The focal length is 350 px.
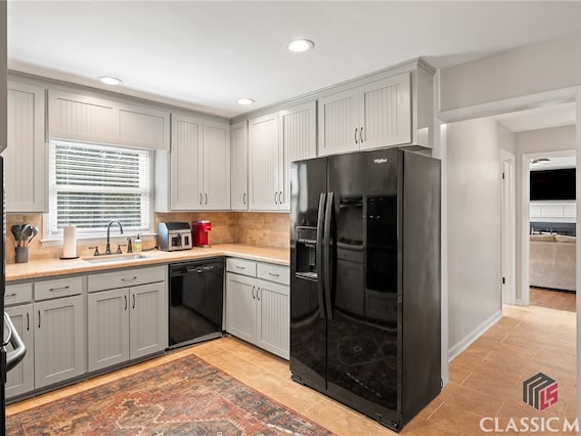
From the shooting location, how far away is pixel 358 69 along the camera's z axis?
2.79 m

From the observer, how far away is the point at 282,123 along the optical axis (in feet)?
12.2

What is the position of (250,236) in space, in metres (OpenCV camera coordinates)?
(-0.54, 0.25, 4.63)

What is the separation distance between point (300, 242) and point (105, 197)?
7.30 ft

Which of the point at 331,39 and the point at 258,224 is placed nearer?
the point at 331,39

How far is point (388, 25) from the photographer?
83.4 inches

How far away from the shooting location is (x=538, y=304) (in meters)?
5.31

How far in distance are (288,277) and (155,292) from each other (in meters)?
1.27

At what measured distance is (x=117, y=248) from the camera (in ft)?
12.0

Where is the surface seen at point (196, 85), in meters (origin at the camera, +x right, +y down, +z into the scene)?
(-0.85, -1.20, 3.17)

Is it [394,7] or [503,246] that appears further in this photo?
[503,246]

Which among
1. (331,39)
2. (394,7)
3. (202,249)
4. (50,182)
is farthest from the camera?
(202,249)

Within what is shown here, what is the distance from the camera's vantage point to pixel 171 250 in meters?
3.82

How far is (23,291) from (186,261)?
1355 millimetres

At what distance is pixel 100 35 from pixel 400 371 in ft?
9.51

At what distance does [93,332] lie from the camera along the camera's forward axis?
114 inches

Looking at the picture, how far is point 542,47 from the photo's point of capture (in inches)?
93.9

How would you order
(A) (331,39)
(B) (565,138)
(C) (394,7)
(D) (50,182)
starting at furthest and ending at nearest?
(B) (565,138)
(D) (50,182)
(A) (331,39)
(C) (394,7)

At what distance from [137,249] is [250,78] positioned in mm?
2122

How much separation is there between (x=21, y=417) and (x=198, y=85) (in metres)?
2.87

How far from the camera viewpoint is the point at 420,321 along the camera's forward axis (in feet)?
8.34

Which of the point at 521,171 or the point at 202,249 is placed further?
the point at 521,171

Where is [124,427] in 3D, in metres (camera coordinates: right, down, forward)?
(-1.09, 1.37, 2.27)
